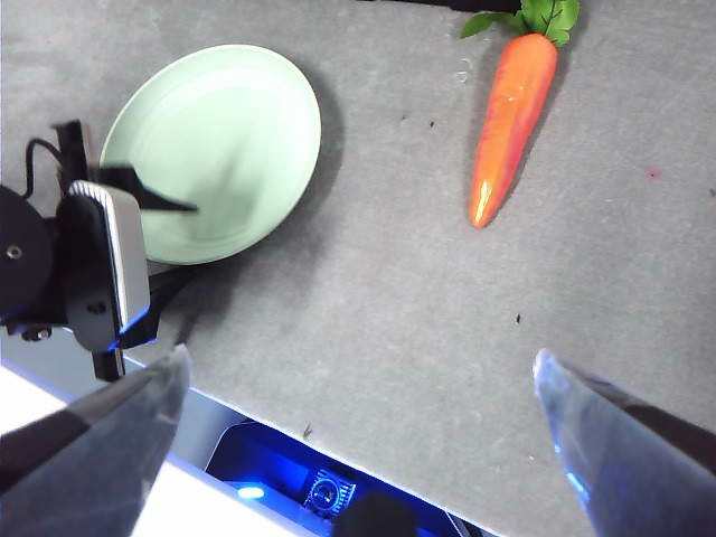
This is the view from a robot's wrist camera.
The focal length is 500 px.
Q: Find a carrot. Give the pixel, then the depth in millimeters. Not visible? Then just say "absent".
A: (509, 124), 342 mm
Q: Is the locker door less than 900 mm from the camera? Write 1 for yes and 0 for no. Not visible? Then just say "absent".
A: absent
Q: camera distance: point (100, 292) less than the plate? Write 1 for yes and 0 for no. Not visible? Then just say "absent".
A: 1
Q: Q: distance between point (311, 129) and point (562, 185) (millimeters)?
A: 192 mm
